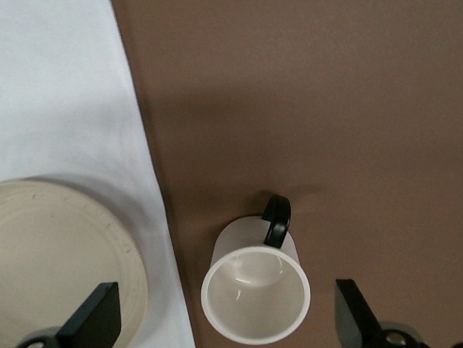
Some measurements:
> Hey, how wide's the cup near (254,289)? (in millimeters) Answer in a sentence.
The span of the cup near (254,289) from edge to edge is 86 millimeters.
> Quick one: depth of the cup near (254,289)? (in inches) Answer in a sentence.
From the viewpoint of this photo, the cup near (254,289) is 16 inches away.
